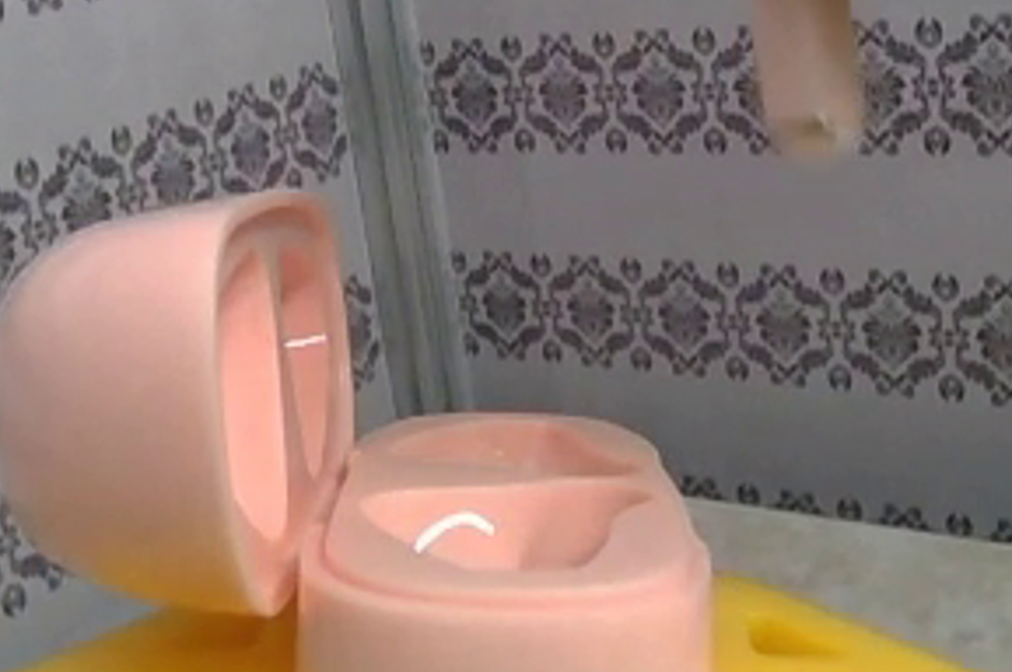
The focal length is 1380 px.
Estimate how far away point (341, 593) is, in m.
0.06
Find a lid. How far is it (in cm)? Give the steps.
Pixel: (169, 355)
Endpoints: (169, 211), (169, 603)
Size in the image = 603 - 211 = 392 px
Real size ≈ 2.0 cm
Distance from the camera = focal length * real size / size in the image = 1380 * 2.0 / 392 = 7.0 cm
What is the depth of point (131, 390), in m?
0.07
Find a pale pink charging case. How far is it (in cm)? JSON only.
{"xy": [495, 575], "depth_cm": 6.3}
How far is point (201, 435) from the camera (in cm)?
6.5
